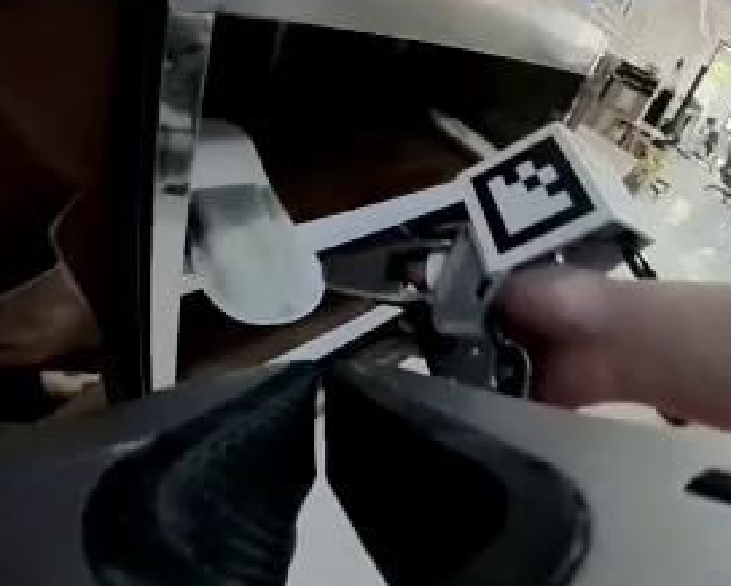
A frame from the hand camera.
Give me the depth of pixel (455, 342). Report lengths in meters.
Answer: ~0.239 m
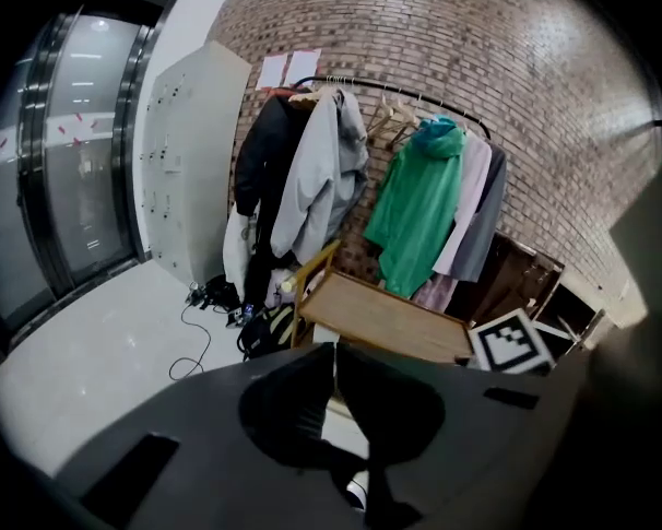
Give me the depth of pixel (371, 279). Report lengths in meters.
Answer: ~1.136 m
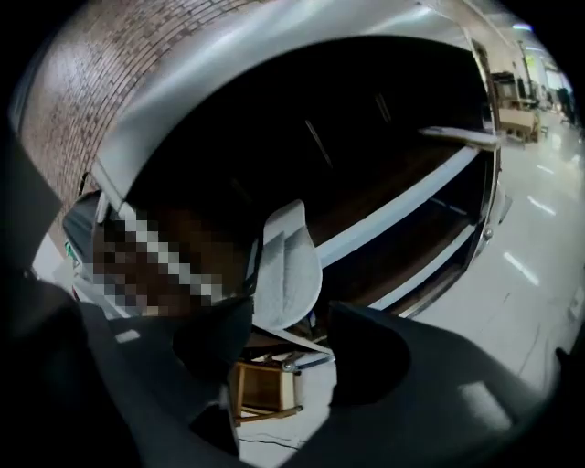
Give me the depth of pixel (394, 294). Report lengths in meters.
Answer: ~0.344 m
